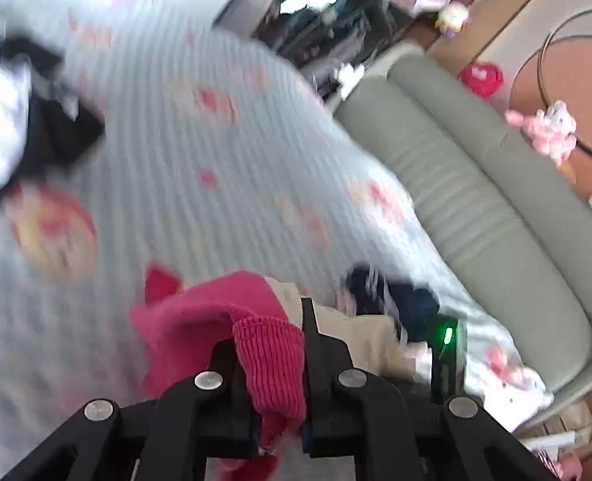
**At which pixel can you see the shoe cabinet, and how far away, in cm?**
not in this picture

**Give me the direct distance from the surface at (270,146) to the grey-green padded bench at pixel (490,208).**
71.5 centimetres

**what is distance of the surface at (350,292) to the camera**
59.9 centimetres

